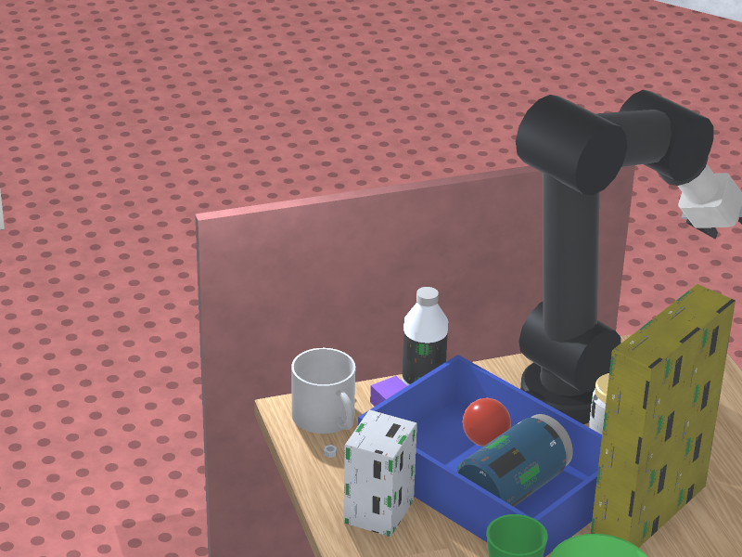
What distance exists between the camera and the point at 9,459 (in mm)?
3582

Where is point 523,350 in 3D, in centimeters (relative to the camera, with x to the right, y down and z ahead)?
(21.2, 10.0, 249.7)

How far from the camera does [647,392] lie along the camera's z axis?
212.0 centimetres

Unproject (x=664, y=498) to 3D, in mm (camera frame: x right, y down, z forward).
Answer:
(375, 281, 2290)

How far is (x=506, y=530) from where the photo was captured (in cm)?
220.9

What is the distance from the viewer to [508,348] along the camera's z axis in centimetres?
301.1

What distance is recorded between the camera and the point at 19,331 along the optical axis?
3946mm

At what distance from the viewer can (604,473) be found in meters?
2.23

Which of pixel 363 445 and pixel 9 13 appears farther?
pixel 9 13

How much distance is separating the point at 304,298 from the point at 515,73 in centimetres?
234.7

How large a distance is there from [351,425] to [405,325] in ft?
0.56

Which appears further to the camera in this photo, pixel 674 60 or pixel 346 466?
pixel 674 60

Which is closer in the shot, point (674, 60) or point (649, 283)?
point (649, 283)

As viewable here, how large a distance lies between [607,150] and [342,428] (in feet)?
1.74

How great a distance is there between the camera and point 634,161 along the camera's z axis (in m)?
2.39

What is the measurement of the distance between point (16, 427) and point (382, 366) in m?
1.05

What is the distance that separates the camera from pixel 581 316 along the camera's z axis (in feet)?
7.91
